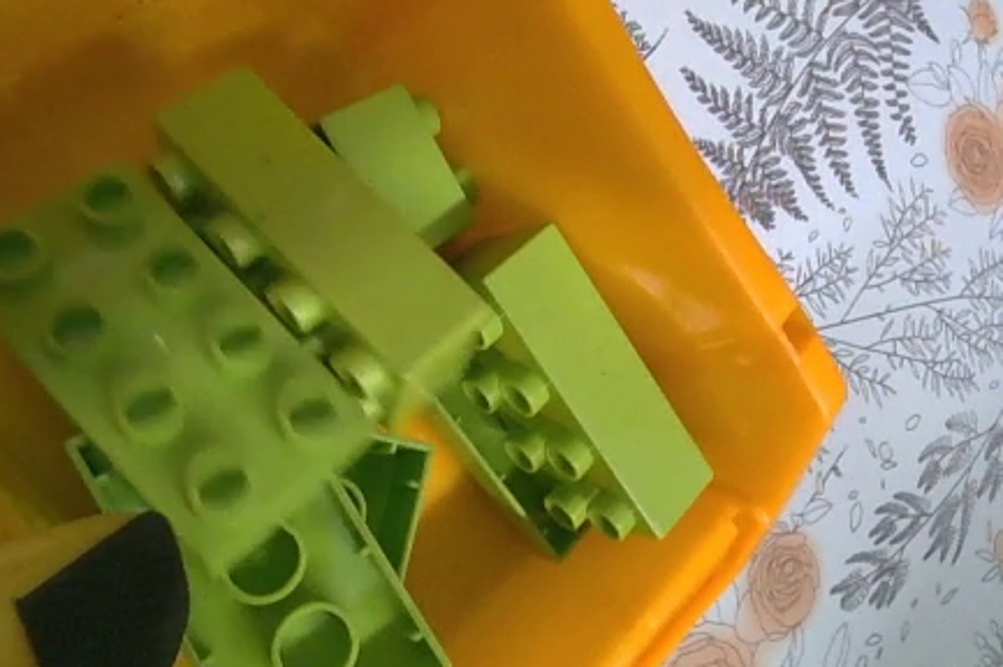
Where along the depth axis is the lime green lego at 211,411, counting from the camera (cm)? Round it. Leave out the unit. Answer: 13
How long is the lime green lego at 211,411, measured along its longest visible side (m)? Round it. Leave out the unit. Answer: 0.06
